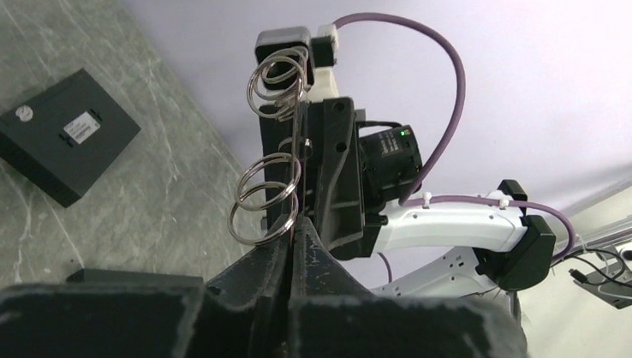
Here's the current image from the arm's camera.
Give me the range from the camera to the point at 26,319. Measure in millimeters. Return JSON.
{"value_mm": 32}
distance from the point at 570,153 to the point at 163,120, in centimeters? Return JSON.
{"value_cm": 80.4}
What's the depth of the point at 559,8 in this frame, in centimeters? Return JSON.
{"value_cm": 65.3}
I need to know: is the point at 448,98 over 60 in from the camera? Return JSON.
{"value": false}
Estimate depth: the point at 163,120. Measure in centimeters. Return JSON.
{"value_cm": 59.2}
